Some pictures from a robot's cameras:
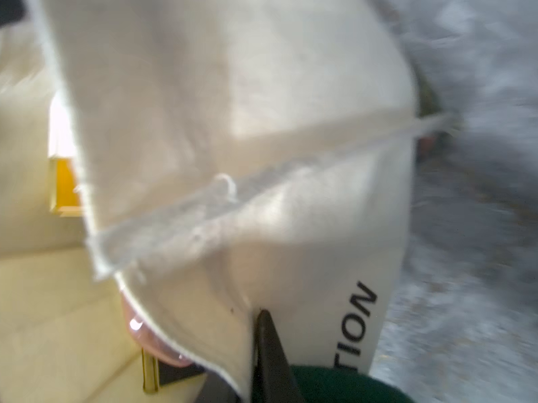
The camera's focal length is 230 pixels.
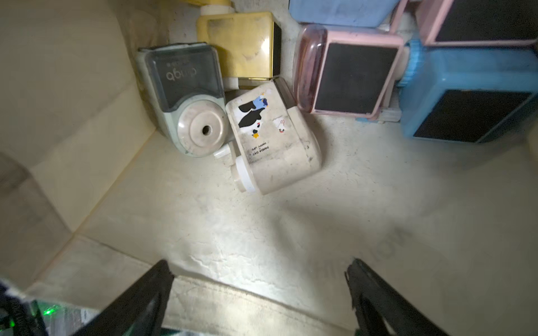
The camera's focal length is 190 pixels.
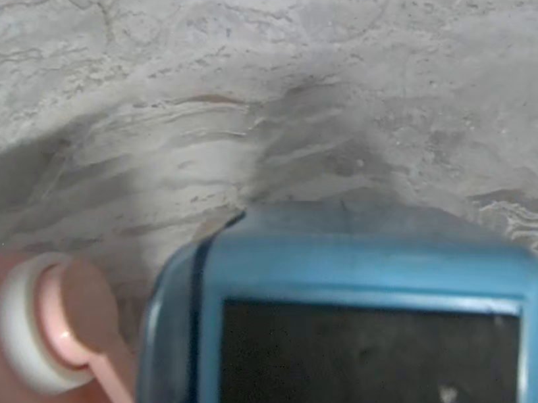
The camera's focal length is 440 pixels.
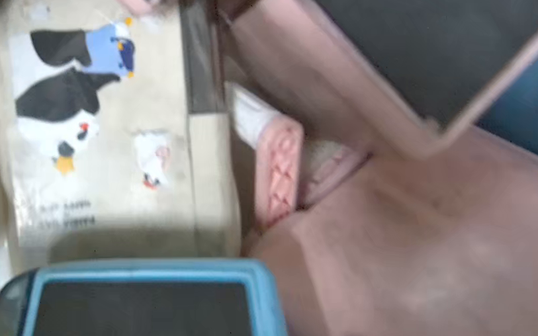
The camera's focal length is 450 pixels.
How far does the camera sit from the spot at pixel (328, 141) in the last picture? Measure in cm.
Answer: 12.6cm.
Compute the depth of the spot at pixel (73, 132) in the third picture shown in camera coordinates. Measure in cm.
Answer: 17.5cm.
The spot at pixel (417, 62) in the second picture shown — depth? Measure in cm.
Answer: 13.4cm.
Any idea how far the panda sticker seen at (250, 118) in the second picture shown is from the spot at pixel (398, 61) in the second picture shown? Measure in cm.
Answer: 11.3cm.
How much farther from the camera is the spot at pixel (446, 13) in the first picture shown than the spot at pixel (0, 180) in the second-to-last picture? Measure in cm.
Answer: 3.5cm.
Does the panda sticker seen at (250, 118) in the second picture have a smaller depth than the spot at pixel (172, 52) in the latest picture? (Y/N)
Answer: N.
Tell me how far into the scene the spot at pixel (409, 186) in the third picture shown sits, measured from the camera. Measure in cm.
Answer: 14.8cm.
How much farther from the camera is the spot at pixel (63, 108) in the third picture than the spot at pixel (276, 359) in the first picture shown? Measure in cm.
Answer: 10.9cm.
